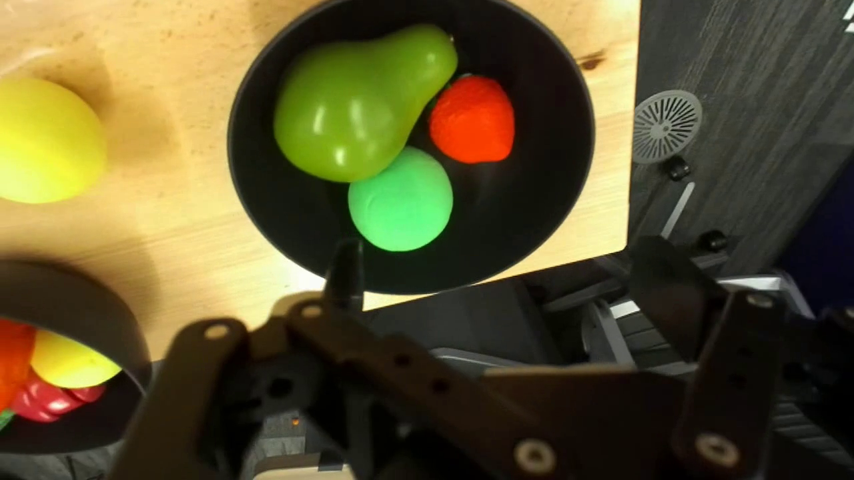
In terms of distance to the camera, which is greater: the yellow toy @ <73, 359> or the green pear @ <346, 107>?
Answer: The yellow toy.
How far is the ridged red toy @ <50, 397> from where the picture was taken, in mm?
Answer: Approx. 345 mm.
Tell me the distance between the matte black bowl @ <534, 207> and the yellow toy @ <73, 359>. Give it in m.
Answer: Approx. 0.300 m.
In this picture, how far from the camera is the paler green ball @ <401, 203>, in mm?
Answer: Approx. 256 mm.
